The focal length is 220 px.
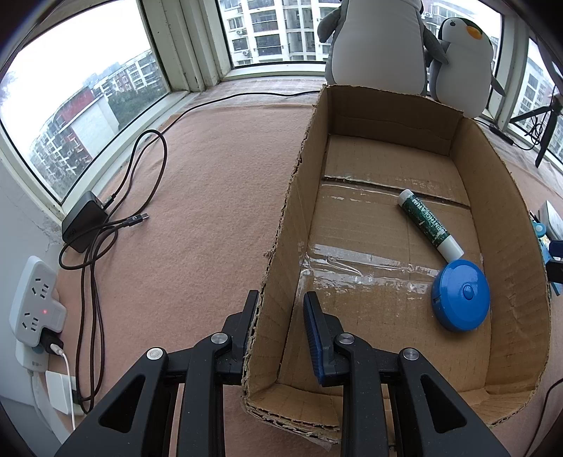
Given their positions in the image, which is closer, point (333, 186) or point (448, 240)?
point (448, 240)

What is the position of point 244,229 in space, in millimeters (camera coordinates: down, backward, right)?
(-8, -173, -31)

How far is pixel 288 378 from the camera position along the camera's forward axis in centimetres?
10.9

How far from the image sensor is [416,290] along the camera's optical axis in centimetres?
12.5

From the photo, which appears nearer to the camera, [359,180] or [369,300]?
[369,300]

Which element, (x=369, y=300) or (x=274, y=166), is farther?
(x=274, y=166)

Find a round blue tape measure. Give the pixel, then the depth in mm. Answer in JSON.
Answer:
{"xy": [460, 295], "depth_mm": 100}

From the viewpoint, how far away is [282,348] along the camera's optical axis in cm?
11.5

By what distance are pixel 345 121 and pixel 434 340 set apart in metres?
0.223

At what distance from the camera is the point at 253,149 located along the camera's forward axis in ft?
0.751

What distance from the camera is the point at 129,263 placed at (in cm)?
17.0

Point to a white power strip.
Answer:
[35,302]

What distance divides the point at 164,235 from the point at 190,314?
0.275 feet

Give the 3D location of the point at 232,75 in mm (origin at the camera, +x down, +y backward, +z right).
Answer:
(-391, -397, -120)

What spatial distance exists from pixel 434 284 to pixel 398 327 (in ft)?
0.124

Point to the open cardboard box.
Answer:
(500,196)

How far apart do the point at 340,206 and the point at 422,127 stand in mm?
146

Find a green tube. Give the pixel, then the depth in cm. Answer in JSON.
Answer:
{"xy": [428, 223], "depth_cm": 13.6}

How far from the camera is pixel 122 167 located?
268 millimetres

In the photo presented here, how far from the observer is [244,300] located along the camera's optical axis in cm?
14.3

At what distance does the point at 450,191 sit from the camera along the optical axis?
0.537 ft
